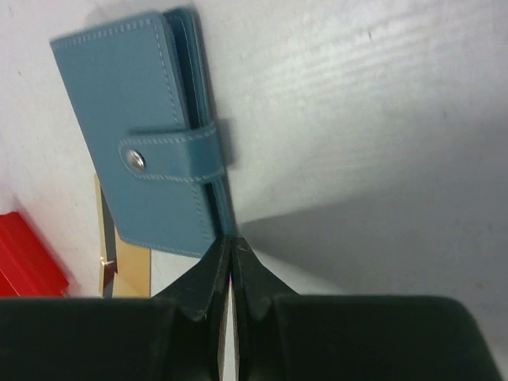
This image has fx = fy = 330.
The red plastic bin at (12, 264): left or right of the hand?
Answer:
left
